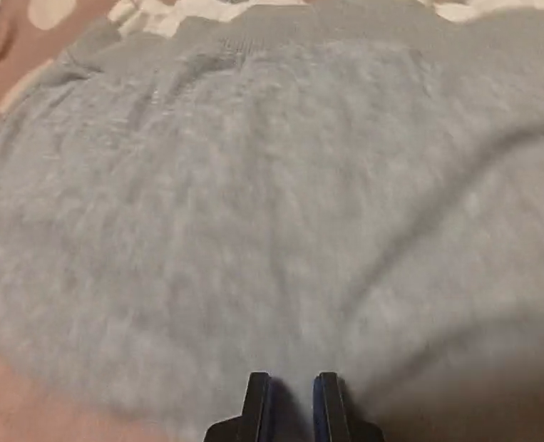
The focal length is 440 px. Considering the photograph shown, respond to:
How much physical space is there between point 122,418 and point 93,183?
0.312 ft

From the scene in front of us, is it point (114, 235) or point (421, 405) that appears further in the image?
point (114, 235)

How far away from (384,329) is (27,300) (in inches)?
5.43

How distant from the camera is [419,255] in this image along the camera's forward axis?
11.8 centimetres

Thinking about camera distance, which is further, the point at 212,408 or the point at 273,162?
the point at 273,162

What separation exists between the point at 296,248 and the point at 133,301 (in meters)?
0.056

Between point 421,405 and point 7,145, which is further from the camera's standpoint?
point 7,145

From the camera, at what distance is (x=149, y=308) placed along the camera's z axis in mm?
135

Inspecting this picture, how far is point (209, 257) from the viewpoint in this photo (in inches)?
5.29

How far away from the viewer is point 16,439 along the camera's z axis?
132mm

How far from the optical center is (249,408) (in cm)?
9.4

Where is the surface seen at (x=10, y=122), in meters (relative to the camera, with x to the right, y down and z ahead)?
(-0.155, -0.062, 0.225)

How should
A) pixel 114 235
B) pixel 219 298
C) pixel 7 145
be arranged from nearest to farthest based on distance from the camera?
1. pixel 219 298
2. pixel 114 235
3. pixel 7 145

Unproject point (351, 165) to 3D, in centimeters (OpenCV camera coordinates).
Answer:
(2.4, -1.8, 13.5)

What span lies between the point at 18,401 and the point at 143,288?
0.075m

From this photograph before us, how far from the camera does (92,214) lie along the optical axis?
0.163 m

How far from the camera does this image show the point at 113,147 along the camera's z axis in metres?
0.180

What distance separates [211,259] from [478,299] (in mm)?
79

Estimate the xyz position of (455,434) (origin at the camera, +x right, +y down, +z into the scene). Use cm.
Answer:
(4.6, 5.3, 9.4)

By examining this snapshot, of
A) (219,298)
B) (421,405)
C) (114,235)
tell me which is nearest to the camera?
(421,405)

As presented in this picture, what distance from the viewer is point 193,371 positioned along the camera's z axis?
0.123m

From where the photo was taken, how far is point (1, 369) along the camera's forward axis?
153 mm

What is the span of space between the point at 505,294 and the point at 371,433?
0.054 m
